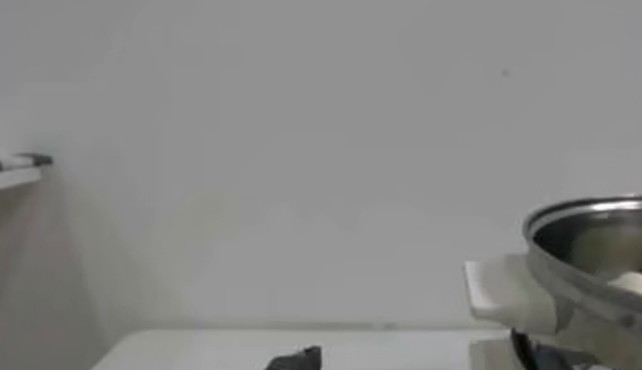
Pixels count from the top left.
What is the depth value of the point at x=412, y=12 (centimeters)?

About 62.0 cm

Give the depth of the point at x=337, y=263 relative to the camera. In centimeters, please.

About 68.2 cm

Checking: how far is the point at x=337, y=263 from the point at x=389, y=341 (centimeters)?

About 11.7 cm

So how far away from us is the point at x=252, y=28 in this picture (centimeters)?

About 65.1 cm

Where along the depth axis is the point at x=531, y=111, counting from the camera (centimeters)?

About 61.8 cm

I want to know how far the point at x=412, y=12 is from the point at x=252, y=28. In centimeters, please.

About 18.5 cm

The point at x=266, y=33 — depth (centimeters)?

About 64.9 cm

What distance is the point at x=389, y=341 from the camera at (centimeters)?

About 64.8 cm

